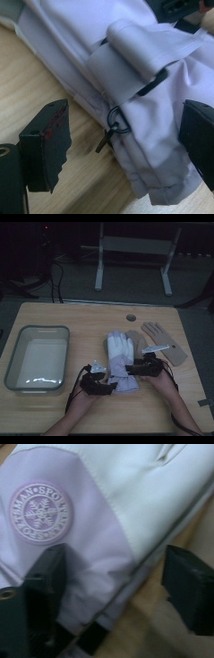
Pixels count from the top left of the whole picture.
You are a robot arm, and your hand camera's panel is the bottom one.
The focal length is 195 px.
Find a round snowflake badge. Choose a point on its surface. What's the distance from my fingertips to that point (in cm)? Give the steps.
Where the fingertips would meet: at (111, 562), depth ≈ 11.2 cm
Round snowflake badge: at (40, 512), depth ≈ 9.7 cm
Forward = object depth - fingertip depth = 9.7 - 11.2 = -1.5 cm
Right of the fingertips ≈ -3.6 cm
Down from the fingertips ≈ -2.6 cm
Total distance = √(forward² + right² + down²) = √((-1.5)² + (-3.6)² + (-2.6)²) = 4.7 cm
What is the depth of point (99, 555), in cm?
9.5
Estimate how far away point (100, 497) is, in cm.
11.0
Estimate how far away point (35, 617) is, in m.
0.07
